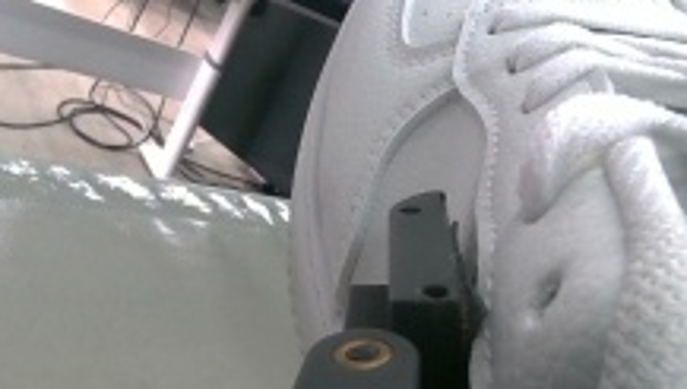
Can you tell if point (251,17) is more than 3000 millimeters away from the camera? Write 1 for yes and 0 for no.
0
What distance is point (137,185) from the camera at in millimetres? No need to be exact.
362 millimeters.
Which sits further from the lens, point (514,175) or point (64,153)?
Point (64,153).
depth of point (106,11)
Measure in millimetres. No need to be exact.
2378 millimeters.
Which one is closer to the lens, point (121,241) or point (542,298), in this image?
Point (542,298).
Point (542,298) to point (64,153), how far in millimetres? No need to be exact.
2029 millimeters.
